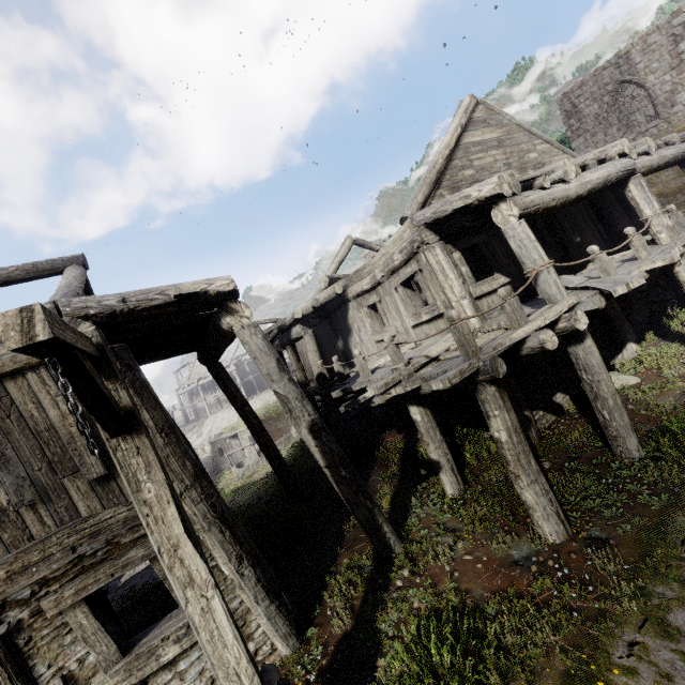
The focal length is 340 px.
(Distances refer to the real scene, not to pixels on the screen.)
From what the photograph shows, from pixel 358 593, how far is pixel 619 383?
7.91 meters

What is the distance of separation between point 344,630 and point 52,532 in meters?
4.06

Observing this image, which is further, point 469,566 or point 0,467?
point 469,566

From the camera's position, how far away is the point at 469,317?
5328 mm

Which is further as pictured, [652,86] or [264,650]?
[652,86]

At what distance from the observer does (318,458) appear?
5801 mm

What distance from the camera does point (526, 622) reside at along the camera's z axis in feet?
13.0

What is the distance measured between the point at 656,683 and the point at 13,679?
20.8 ft

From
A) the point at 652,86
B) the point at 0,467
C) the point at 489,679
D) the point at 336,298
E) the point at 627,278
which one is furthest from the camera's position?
the point at 652,86

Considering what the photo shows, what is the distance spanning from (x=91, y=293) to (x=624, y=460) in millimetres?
12735

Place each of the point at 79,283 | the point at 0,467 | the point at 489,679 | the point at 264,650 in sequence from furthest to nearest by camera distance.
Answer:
the point at 79,283 → the point at 264,650 → the point at 0,467 → the point at 489,679

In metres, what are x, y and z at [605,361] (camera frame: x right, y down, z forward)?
(7.11, 0.51, 9.27)

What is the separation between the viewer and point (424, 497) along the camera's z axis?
727 cm

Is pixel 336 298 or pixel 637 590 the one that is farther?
pixel 336 298

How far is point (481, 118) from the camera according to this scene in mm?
10328

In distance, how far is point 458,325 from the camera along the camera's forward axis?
16.8ft

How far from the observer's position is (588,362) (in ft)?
19.5

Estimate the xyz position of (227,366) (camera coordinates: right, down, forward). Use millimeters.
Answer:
(-15852, 3318, 47188)

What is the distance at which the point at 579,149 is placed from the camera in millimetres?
21266

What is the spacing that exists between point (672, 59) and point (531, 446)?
2305cm

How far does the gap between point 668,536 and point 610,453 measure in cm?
230

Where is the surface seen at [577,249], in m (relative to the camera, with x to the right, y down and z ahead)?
(6.74, -2.65, 9.82)

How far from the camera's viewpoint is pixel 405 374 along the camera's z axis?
271 inches
